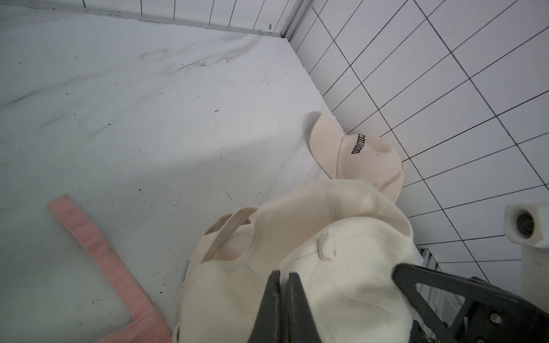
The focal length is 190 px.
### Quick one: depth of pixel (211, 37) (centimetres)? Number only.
39.8

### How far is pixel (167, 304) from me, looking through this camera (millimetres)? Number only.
206

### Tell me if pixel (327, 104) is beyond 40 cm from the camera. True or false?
true

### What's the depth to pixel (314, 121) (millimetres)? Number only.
478

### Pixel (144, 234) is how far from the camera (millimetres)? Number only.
218

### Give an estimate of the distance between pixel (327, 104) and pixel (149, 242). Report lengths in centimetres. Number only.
53.4

